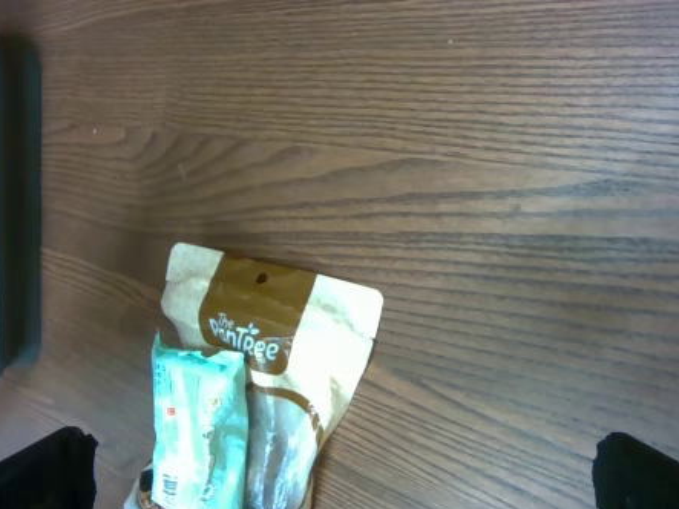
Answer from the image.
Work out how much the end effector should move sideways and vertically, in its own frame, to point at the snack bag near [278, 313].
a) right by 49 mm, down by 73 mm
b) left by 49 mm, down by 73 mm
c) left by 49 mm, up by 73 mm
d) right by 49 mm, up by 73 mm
b) left by 49 mm, down by 73 mm
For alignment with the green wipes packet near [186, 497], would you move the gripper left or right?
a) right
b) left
b) left
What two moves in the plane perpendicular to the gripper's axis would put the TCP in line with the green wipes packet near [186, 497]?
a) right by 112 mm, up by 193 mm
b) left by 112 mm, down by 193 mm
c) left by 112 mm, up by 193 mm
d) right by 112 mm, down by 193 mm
b) left by 112 mm, down by 193 mm
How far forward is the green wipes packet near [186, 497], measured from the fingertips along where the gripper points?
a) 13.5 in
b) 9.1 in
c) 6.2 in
c) 6.2 in
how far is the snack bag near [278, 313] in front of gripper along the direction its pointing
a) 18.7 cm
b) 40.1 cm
a) 18.7 cm
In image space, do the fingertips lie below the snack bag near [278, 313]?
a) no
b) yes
b) yes
